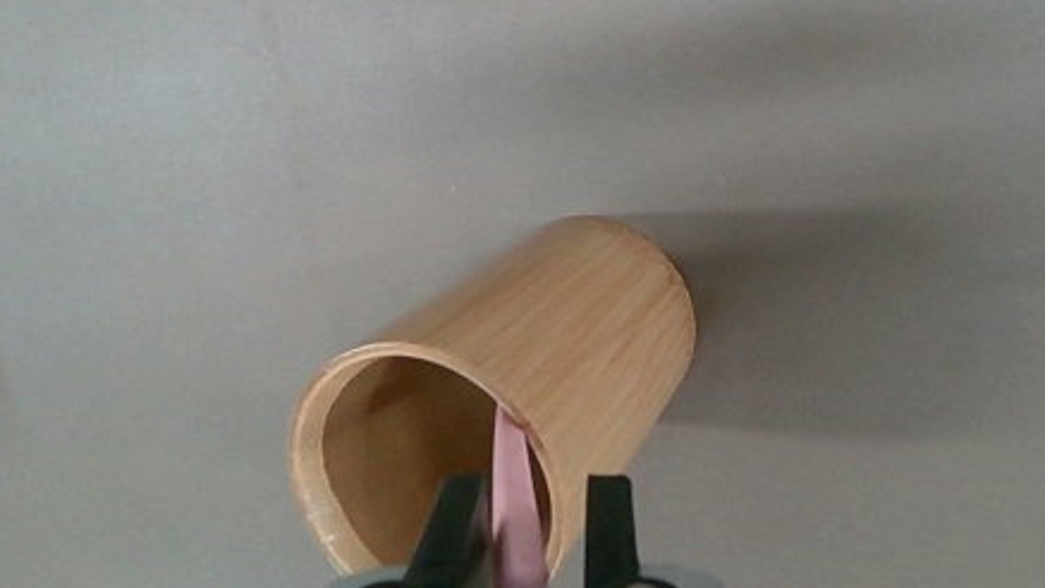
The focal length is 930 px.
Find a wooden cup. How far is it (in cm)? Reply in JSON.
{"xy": [570, 335], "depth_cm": 25.9}
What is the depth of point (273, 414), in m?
0.427
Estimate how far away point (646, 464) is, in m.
0.363
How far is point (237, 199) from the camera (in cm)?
40.4
